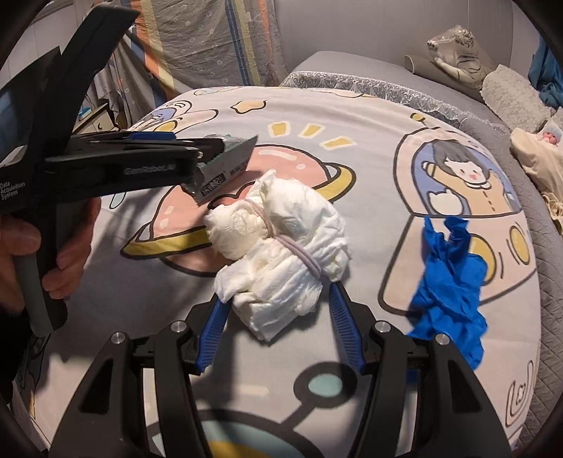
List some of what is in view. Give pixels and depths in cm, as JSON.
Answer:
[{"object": "rolled white diaper", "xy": [282, 247], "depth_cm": 10.6}, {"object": "crumpled blue glove", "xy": [450, 278], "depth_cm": 9.5}]

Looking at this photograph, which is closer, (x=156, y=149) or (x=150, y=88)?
(x=156, y=149)

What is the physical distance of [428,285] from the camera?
9.9 cm

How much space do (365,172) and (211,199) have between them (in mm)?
141

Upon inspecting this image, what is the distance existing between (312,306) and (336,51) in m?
2.058

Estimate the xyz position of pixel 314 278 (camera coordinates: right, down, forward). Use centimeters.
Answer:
(1.7, 2.5, 10.8)

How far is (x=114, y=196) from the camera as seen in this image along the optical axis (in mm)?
198

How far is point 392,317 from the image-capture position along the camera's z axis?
0.112 m

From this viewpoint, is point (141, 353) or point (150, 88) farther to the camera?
point (150, 88)

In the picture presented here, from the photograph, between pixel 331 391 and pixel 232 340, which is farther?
pixel 232 340

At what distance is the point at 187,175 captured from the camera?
10.8 centimetres

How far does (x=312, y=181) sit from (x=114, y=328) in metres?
0.202

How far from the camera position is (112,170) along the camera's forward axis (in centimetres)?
7.3

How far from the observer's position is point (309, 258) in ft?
0.340

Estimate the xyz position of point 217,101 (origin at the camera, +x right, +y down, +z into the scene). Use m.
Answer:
(-0.112, -0.223, 0.320)

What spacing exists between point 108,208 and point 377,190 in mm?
280

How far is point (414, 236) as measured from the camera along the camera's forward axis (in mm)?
141

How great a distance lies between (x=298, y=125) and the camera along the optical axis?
0.797 ft
